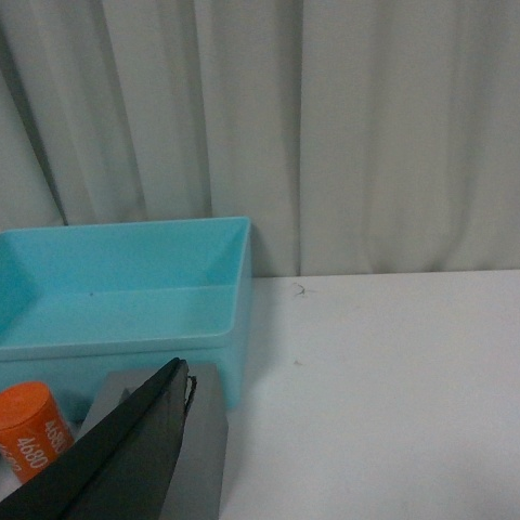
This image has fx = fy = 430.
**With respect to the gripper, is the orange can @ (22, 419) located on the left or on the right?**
left

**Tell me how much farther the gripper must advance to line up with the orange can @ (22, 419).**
136 millimeters

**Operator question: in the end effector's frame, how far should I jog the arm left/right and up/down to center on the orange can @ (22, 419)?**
left: 218 millimeters / down: 183 millimeters

